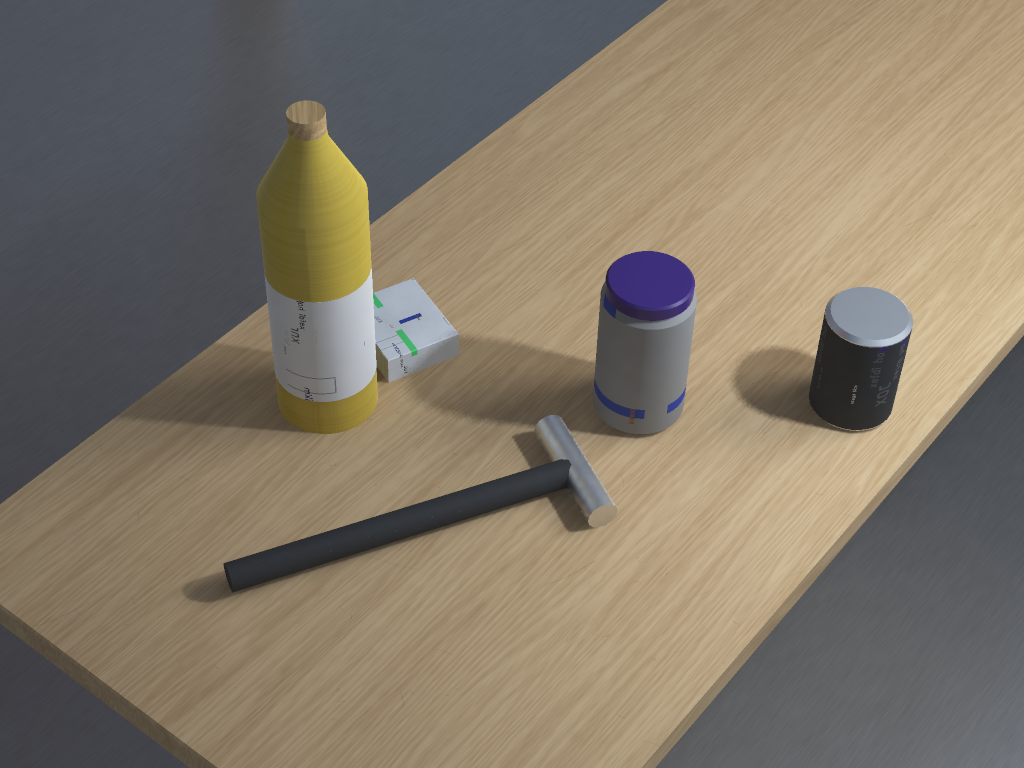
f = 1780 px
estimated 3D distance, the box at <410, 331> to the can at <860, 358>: 0.40 metres.
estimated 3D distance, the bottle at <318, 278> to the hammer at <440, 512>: 0.22 metres.
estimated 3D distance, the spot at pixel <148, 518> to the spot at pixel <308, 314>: 0.22 metres.
